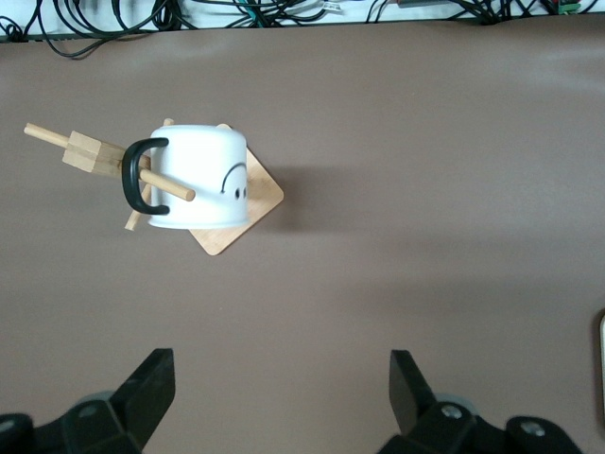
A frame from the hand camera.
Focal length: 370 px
Still short of the cup located at (204, 181) after the jaws advance 0.2 meters straight ahead? Answer: No
Which way to the cup located at (204, 181) from the tool tip, left or right? Tell me briefly. Answer: That's left.
